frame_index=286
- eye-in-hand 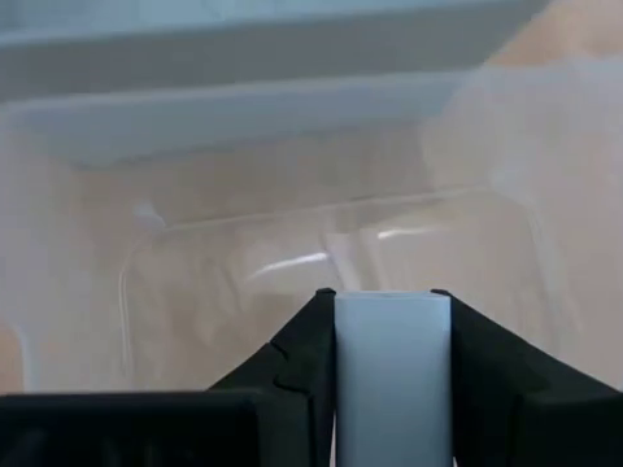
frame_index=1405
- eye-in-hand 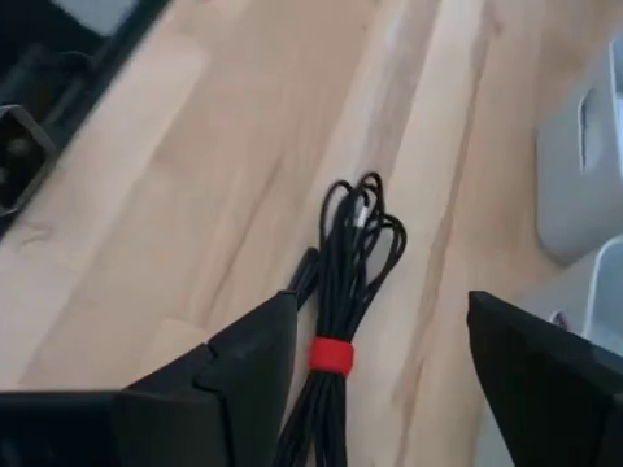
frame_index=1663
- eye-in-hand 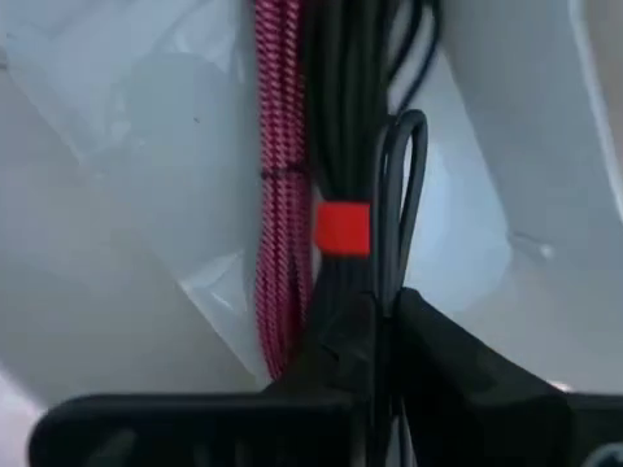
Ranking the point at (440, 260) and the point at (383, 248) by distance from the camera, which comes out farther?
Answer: point at (440, 260)
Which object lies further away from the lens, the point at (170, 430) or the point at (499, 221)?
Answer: point at (499, 221)
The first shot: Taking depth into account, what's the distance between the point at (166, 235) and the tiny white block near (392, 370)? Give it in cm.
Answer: 12
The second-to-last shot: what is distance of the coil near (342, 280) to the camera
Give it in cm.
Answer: 22
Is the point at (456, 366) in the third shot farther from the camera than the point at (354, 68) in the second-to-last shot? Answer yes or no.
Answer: no
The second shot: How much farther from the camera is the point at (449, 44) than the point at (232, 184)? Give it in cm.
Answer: 7
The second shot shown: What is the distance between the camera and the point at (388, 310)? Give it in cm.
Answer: 24
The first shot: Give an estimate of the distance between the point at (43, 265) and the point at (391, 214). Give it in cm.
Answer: 14
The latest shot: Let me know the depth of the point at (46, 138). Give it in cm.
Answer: 13
